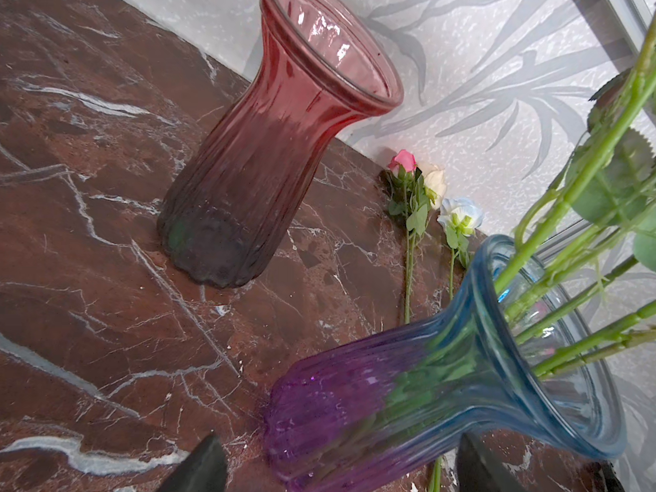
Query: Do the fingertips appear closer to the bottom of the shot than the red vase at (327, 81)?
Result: Yes.
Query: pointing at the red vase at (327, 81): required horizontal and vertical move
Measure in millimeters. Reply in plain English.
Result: Shift it 4 millimeters to the left and 87 millimeters up.
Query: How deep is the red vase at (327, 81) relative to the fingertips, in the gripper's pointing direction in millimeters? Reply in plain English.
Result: Roughly 125 millimeters.
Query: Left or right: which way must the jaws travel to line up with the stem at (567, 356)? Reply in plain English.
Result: My answer: right.
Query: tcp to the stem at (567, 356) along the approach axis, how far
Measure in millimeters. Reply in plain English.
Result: 64 millimeters.
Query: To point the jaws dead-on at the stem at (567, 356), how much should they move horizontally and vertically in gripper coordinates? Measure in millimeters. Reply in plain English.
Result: Aligning the claw with the stem at (567, 356) in the tool frame takes 112 millimeters to the right and 25 millimeters down.
